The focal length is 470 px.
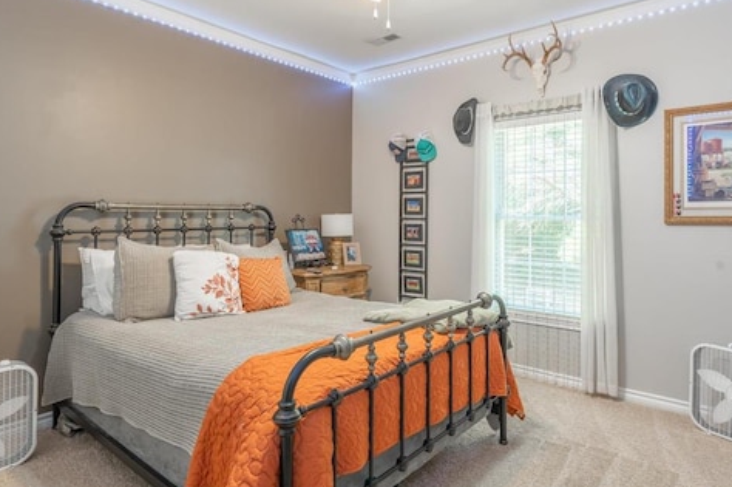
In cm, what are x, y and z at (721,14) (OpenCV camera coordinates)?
(224, -144, 286)

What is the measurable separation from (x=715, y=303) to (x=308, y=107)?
3543 mm

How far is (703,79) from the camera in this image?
9.67ft

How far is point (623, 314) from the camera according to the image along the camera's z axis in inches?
131

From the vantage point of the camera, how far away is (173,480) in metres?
2.01

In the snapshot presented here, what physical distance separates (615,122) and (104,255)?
11.4 feet

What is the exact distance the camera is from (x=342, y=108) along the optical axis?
4754 millimetres

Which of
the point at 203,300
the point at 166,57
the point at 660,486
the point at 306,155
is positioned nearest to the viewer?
the point at 660,486

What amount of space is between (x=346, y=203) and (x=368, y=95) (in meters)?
1.13

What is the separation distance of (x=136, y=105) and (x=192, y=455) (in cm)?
245

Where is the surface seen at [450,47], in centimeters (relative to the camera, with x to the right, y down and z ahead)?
(74, -172, 402)

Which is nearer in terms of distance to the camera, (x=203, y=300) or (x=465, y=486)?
(x=465, y=486)

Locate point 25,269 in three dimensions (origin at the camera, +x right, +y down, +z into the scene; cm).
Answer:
(-200, 15, 280)

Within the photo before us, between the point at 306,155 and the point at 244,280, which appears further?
the point at 306,155

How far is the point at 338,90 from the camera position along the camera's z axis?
15.5ft

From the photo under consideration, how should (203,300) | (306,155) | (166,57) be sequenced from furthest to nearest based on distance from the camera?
1. (306,155)
2. (166,57)
3. (203,300)

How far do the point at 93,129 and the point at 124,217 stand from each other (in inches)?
23.6

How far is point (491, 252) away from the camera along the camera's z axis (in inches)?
153

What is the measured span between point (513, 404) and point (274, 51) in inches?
132

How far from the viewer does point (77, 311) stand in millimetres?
2967

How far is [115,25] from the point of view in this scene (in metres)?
3.09

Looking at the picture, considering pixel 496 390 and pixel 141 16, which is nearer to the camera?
pixel 496 390

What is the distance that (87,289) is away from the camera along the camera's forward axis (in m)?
2.87
